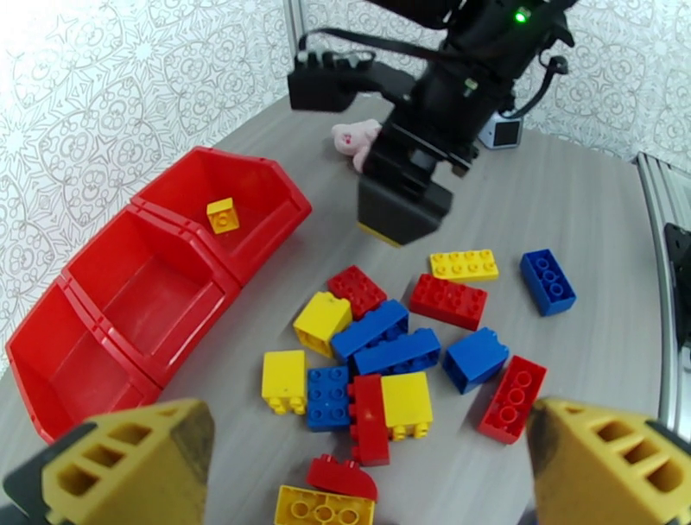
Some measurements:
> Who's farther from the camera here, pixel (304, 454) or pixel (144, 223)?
pixel (144, 223)
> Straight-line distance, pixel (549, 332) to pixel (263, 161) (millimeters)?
~334 mm
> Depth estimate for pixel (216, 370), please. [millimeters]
~288 mm
